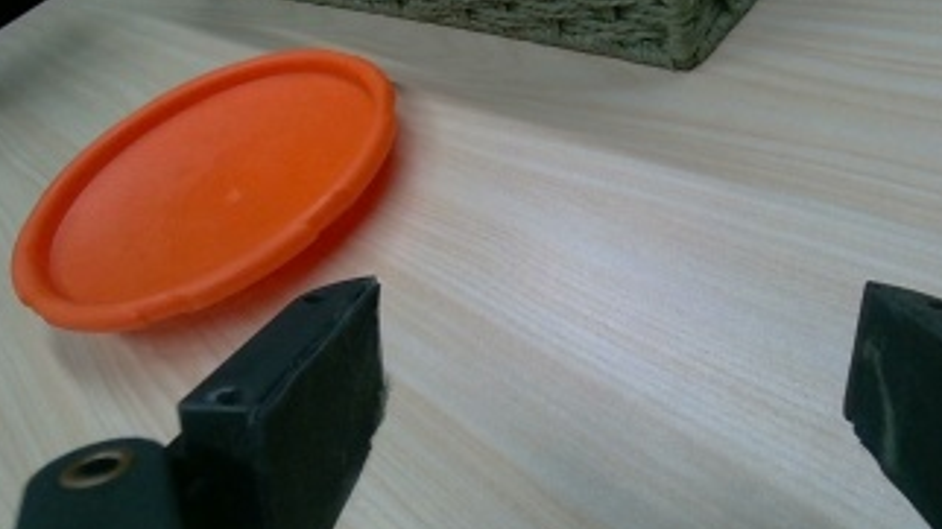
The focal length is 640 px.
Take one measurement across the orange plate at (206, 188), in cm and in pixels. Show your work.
Real size ~ 14.9 cm
Edge pixels: (32, 305), (380, 74)
Apparent size = sqrt((380 - 32)**2 + (305 - 74)**2) = 418 px
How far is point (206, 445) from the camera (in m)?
0.062
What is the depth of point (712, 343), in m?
0.157
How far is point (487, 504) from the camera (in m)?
0.149
